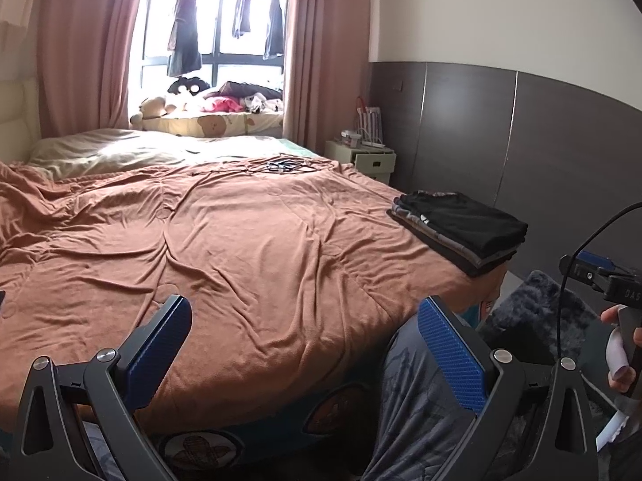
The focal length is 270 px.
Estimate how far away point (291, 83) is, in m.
1.746
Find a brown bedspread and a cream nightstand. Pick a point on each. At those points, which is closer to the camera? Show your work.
Brown bedspread: at (296, 272), depth ≈ 51.6 cm
Cream nightstand: at (375, 162), depth ≈ 186.3 cm
Depths: 51.6 < 186.3
Closer: brown bedspread
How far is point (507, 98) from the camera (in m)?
1.093
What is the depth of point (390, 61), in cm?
180.7
